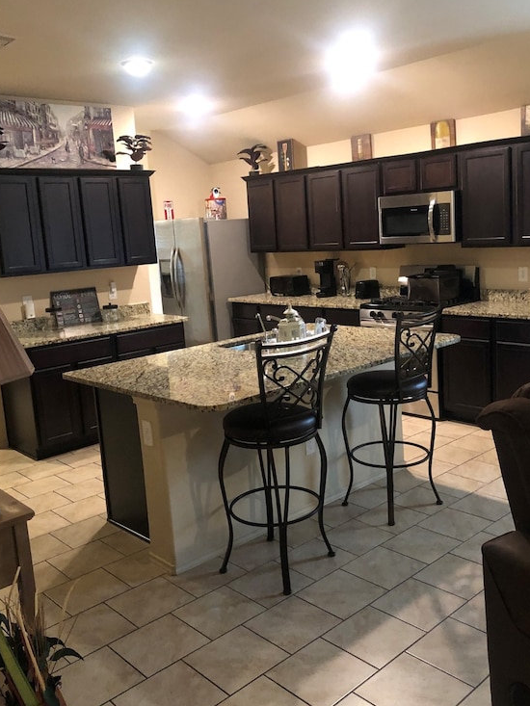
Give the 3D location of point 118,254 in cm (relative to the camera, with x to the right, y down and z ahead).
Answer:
(-122, -82, 551)

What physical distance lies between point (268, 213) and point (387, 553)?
4.31 metres

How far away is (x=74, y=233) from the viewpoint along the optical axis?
5.22m

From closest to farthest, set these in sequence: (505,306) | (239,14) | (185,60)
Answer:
1. (239,14)
2. (185,60)
3. (505,306)

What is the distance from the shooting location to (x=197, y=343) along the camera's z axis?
6.89 metres

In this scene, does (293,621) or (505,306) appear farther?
(505,306)

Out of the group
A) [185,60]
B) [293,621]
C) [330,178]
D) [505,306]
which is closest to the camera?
[293,621]

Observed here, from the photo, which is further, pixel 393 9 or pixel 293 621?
pixel 393 9

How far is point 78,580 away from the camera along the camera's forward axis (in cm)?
315

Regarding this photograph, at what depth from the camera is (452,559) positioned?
308 cm

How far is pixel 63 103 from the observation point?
5.21m

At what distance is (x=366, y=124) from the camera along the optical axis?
19.2 ft

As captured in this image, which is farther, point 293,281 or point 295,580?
point 293,281

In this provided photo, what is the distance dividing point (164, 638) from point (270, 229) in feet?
15.6

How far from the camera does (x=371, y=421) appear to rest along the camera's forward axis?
4013 mm

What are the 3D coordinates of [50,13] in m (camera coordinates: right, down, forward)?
(-1.04, -1.65, 3.20)

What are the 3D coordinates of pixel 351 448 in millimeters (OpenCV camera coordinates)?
(505, 557, 3875)

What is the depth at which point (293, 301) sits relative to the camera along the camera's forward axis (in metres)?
6.28

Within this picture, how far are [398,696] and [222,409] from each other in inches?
46.4

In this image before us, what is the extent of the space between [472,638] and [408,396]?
1.21 m

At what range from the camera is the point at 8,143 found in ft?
16.1

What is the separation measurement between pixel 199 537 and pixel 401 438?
5.05 feet

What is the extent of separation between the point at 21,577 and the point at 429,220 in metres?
3.98
